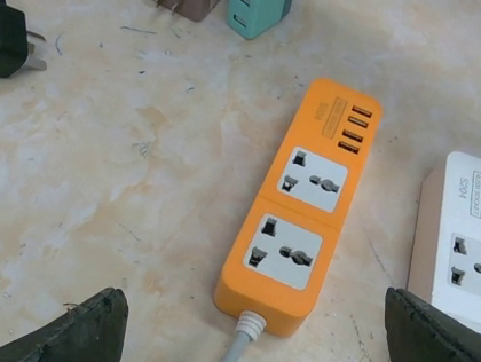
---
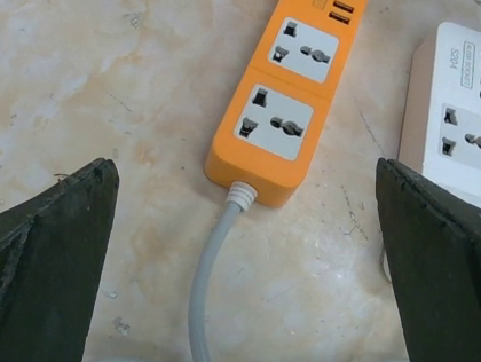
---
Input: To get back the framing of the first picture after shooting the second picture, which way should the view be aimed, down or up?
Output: up
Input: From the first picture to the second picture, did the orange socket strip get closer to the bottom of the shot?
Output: no
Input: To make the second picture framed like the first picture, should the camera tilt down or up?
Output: up
